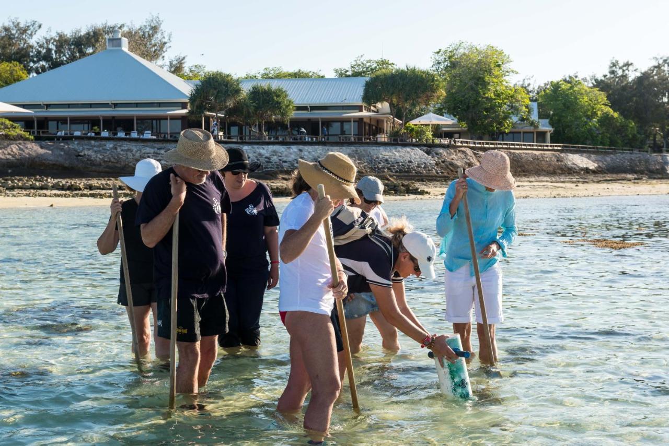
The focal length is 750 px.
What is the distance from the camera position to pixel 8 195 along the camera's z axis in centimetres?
3266

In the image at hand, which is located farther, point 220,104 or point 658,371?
point 220,104

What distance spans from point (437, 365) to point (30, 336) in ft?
15.8

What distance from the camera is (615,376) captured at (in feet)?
21.9

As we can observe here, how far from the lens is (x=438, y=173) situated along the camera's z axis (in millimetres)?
51438

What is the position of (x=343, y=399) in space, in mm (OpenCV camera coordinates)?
(71, 1363, 5805)

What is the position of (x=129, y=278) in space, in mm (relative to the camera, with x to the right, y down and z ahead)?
(-1664, 451, 6090)

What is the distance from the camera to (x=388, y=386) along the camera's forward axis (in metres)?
6.38

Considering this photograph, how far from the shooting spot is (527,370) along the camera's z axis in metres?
6.89

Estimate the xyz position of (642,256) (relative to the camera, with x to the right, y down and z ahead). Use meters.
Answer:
(6.63, 0.71, 16.16)

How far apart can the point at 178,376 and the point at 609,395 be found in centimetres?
345

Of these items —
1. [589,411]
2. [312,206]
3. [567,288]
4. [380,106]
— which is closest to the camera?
[312,206]

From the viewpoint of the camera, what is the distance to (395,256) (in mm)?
5285

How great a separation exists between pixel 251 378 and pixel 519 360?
8.54 feet

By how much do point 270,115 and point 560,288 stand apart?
45.0 m

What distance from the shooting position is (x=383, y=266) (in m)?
4.92

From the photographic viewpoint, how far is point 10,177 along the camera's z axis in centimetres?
3966

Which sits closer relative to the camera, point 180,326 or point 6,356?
point 180,326

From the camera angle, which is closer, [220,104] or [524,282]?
[524,282]

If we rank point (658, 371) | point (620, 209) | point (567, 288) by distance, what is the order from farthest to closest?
1. point (620, 209)
2. point (567, 288)
3. point (658, 371)

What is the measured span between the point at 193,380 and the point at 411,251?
171 centimetres

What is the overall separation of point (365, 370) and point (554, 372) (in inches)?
67.7

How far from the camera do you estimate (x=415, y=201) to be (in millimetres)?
37531
